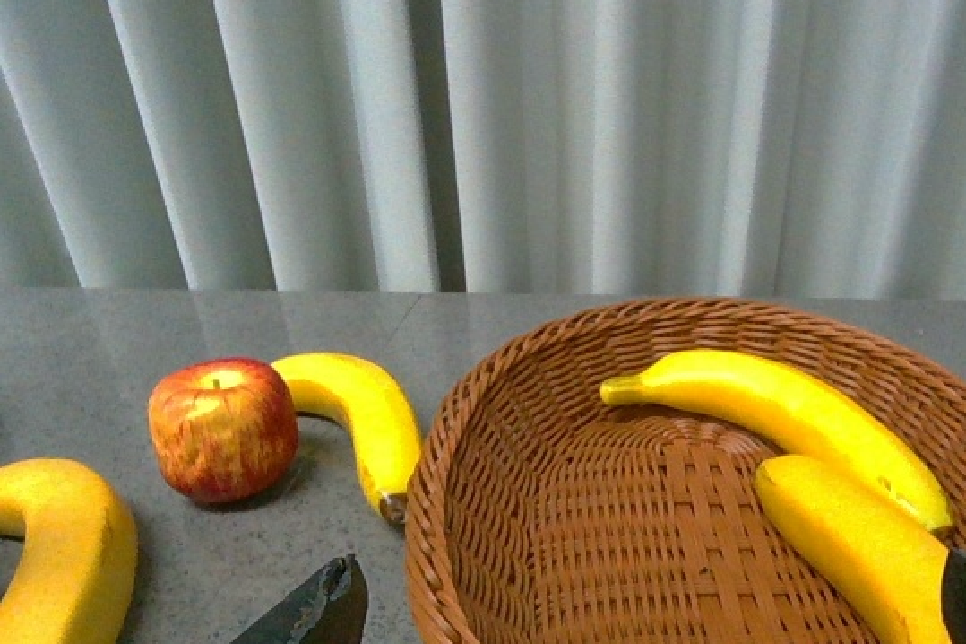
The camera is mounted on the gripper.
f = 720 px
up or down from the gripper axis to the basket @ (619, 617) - down
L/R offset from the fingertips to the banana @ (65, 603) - left by 19.8 centimetres
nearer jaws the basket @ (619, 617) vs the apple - the basket
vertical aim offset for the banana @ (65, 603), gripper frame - down by 12.4 centimetres
